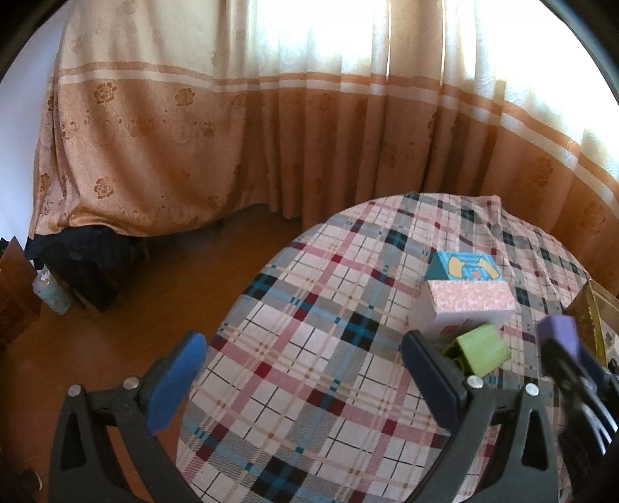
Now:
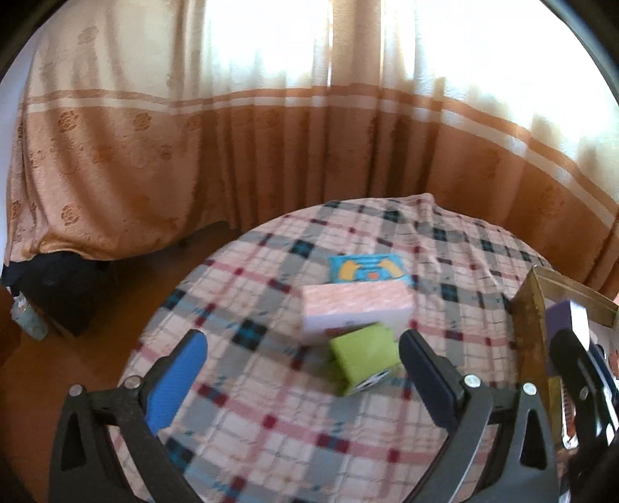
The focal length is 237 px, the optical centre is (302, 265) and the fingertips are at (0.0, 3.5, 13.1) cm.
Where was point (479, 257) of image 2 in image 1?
[541, 264]
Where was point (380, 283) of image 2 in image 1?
[490, 283]
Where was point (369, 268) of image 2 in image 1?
[471, 266]
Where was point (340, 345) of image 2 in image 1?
[464, 343]
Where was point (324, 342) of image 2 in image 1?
[438, 339]
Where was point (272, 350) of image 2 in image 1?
[386, 348]
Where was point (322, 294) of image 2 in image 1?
[447, 290]
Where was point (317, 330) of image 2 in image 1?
[437, 326]
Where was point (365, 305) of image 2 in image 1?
[484, 304]
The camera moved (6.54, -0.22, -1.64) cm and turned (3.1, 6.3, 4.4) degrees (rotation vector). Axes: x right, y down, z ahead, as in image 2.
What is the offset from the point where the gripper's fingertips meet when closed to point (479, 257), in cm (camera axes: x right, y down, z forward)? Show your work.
In image 1: (541, 264)
Lens distortion: too large to triangulate
Depth by eye ≈ 24.3 cm
Right of the camera ≈ 22.7 cm
Down from the camera ≈ -1.1 cm
From the fingertips = (right, down, depth) − fingertips = (22.7, -1.1, 24.3) − (0.0, 3.5, 13.1) = (22.7, -4.6, 11.2) cm
Between the fingers? no
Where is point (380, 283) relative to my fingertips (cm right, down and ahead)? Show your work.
In image 1: (490, 283)
Lens distortion: too large to triangulate
Depth by eye ≈ 16.0 cm
Right of the camera ≈ 5.5 cm
Down from the camera ≈ 1.3 cm
From the fingertips = (right, down, depth) − fingertips = (5.5, 1.3, 16.0) − (0.0, 3.5, 13.1) = (5.5, -2.2, 2.9) cm
Between the fingers? no
